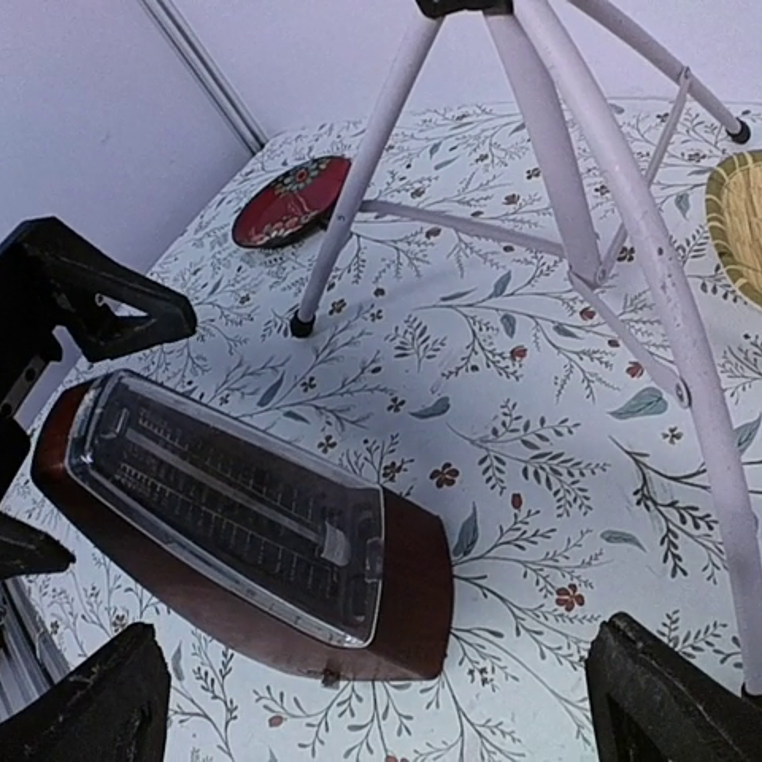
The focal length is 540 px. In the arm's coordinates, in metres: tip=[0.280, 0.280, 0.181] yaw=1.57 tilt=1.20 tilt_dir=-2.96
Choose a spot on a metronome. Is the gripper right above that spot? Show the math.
Metronome: pixel (242, 524)
Going straight down, the gripper lands at: (542, 709)
Gap right in the picture ≈ -0.065 m
Gap up in the picture ≈ 0.056 m
Picture right, in the arm's axes = (cos(yaw), sin(yaw)) = (cos(1.57), sin(1.57)) = (0.001, 1.000)
Picture up, in the arm's axes = (-sin(yaw), cos(yaw)) = (-1.000, 0.001)
Move = gap right · picture right + gap up · picture up = -0.065 · (0.001, 1.000) + 0.056 · (-1.000, 0.001) = (-0.056, -0.065) m
Target = tip + move = (0.280, 0.280) + (-0.056, -0.065) = (0.224, 0.215) m
Length of the move = √((-0.056)² + (-0.065)²) = 0.086 m
Lined up (within 0.02 m)? 0.086 ≥ 0.02, so no
